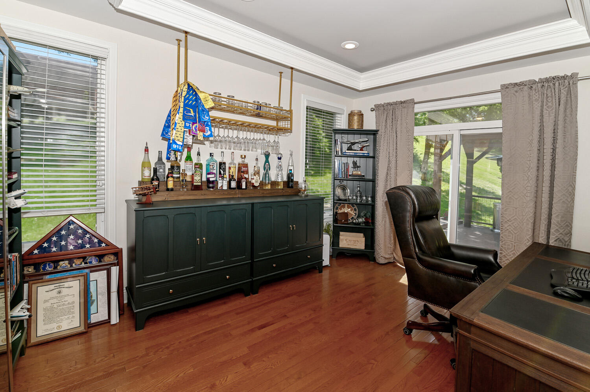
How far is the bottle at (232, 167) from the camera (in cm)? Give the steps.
Edge pixels: (231, 151), (236, 186)
Actual size ≈ 38.9 cm
Size in the image = √((236 − 231)² + (186 − 151)²) = 35 px
Focal length ≈ 250 px
Depth = focal length × actual size / size in the image = 250 × 38.9 / 35 = 277.9 cm
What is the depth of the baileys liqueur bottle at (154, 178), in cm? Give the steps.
Edge pixels: (153, 167), (158, 191)
Actual size ≈ 21.5 cm
Size in the image = √((158 − 153)² + (191 − 167)²) = 25 px
Depth = focal length × actual size / size in the image = 250 × 21.5 / 25 = 215.0 cm
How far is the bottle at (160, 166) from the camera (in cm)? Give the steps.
Edge pixels: (159, 150), (160, 181)
Actual size ≈ 27.8 cm
Size in the image = √((160 − 159)² + (181 − 150)²) = 31 px
Depth = focal length × actual size / size in the image = 250 × 27.8 / 31 = 224.2 cm
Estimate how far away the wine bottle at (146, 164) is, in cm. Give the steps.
Edge pixels: (146, 142), (145, 181)
Actual size ≈ 35.9 cm
Size in the image = √((146 − 145)² + (181 − 142)²) = 39 px
Depth = focal length × actual size / size in the image = 250 × 35.9 / 39 = 230.1 cm
